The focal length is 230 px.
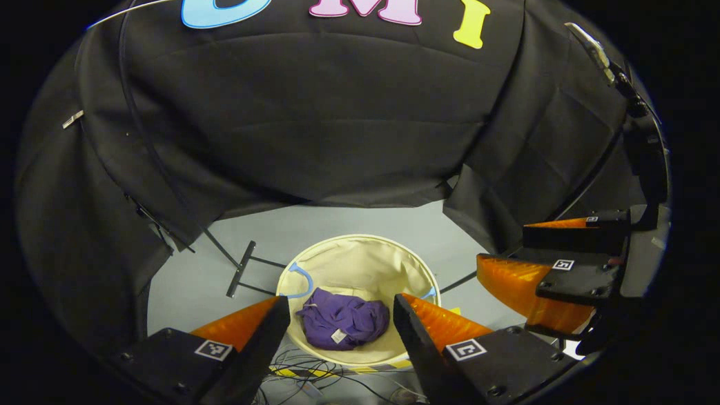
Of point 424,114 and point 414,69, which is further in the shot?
point 424,114

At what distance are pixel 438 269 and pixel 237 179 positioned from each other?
40.79 inches

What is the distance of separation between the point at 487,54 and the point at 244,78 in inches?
34.35

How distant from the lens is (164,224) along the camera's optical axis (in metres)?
0.77

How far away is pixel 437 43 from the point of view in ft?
1.65

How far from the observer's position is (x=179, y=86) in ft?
1.33

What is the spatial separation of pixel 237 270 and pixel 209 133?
2.239 ft

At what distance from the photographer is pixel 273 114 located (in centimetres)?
59.5

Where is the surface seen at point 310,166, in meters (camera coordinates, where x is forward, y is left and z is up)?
(0.797, 0.182, 0.152)

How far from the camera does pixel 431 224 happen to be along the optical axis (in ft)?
3.71

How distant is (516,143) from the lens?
79.1 centimetres

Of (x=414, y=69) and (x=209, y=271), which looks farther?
(x=209, y=271)

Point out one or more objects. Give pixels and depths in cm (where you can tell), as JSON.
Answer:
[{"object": "round cream laundry hamper", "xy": [359, 261]}, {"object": "black rack pole", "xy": [219, 247]}, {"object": "purple garment", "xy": [343, 320]}, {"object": "foot bar", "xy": [241, 268], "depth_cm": 85.4}]

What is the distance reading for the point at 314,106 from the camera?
0.60 metres

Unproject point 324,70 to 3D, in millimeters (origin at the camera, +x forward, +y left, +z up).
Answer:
(514, 92, 422)

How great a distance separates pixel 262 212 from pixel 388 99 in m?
0.81

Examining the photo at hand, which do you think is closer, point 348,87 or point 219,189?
point 348,87

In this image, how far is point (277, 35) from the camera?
15.51 inches
